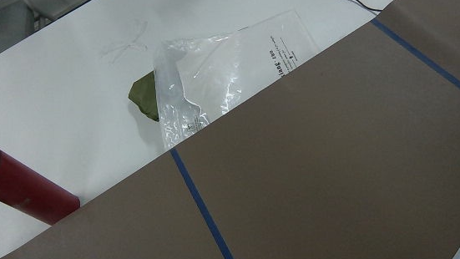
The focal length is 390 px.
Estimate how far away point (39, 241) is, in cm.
57.6
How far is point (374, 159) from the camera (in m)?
0.53
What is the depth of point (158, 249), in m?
0.53
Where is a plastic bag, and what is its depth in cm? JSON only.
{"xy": [208, 75], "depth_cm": 78.7}
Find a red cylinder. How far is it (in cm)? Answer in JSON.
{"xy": [21, 188], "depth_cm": 60.7}
